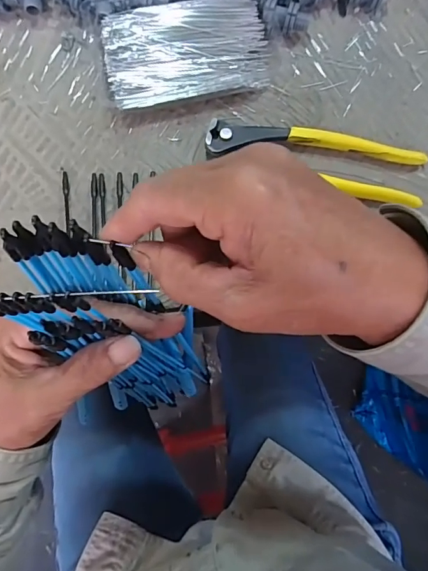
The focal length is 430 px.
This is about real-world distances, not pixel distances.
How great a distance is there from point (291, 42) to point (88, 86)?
17.3cm

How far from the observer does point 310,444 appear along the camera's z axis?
1.556ft

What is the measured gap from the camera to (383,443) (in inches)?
38.78

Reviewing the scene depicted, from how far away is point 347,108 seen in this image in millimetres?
335

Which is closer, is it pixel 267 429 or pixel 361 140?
pixel 361 140

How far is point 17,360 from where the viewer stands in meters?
0.227

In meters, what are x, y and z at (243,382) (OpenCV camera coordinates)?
(0.036, 0.115, 0.515)

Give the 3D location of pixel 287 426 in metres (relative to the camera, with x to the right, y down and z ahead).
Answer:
(0.082, 0.156, 0.481)

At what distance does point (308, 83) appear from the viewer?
0.340 metres

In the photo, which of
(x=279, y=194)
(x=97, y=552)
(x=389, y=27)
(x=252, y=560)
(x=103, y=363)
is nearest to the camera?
(x=279, y=194)

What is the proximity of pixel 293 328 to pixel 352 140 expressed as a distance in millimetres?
218

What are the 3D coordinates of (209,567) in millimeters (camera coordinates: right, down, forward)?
(-3, 181, 285)

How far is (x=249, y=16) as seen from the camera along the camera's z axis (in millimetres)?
329

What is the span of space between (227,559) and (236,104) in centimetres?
33.8

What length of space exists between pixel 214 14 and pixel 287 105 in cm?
9.4

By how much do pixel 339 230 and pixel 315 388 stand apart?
0.396 meters

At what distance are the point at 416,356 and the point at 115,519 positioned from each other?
0.411 m

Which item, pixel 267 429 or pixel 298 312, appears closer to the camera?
pixel 298 312

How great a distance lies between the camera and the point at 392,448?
38.12 inches

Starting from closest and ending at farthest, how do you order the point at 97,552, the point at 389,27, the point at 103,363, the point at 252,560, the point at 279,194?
the point at 279,194 → the point at 103,363 → the point at 252,560 → the point at 389,27 → the point at 97,552

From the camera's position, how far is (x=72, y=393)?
21.8 cm

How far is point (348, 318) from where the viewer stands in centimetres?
15.5

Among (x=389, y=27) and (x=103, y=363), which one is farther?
(x=389, y=27)
